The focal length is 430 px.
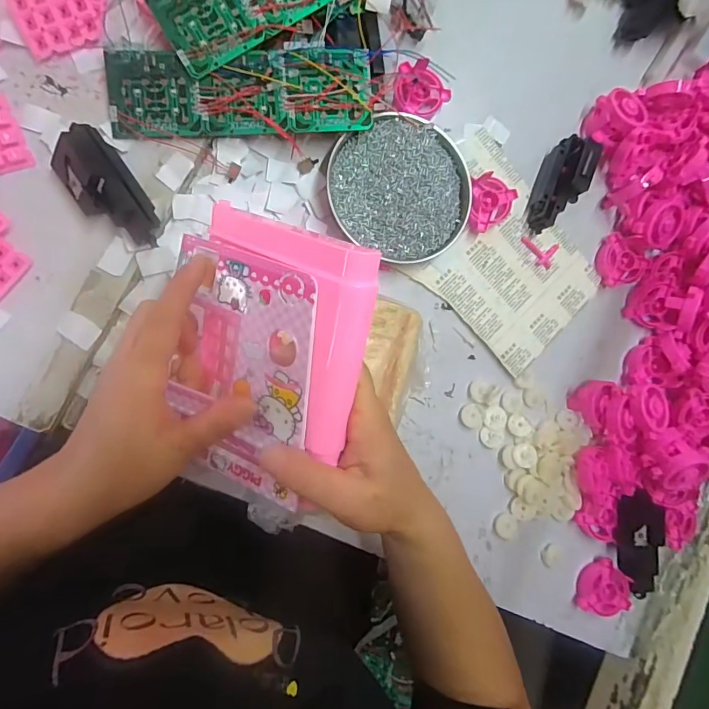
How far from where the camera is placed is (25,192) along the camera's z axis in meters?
0.329

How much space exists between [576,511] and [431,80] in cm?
44.8

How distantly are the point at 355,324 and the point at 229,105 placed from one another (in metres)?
0.255

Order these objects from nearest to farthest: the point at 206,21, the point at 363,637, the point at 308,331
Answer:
1. the point at 308,331
2. the point at 206,21
3. the point at 363,637

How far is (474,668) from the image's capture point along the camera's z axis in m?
0.329

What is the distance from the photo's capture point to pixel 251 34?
1.115 ft

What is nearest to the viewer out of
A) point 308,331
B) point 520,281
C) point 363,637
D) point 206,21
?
point 308,331

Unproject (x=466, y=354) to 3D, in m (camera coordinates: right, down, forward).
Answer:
(0.110, -0.001, 0.431)

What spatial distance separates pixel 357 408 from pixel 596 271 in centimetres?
35.5

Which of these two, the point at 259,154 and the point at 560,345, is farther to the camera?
the point at 560,345

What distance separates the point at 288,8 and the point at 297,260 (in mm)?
266

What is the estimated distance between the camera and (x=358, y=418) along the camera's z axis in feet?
0.800

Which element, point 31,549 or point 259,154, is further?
point 259,154

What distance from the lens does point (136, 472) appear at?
247 millimetres

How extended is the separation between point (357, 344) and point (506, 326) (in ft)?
0.844

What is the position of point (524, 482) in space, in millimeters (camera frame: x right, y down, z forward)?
(165, 124, 437)

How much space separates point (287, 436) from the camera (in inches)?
9.81

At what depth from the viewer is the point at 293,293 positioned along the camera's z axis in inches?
8.87

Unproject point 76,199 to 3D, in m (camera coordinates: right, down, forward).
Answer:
(-0.220, -0.123, 0.325)

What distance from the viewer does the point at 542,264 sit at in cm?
44.6

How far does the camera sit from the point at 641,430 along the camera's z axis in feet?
1.453

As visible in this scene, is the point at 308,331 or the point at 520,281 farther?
the point at 520,281

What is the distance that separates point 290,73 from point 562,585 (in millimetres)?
550
